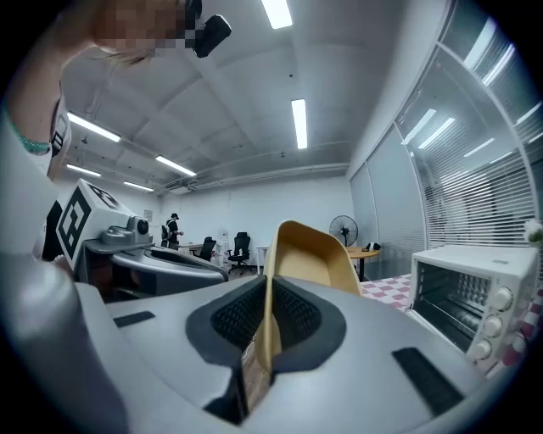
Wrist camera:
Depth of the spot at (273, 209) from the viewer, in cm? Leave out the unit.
376

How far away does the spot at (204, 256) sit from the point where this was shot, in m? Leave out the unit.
3.26

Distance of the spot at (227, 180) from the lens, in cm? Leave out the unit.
375

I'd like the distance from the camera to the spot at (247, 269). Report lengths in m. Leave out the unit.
3.49

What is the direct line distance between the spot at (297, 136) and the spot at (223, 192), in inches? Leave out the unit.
124

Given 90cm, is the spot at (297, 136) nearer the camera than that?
No

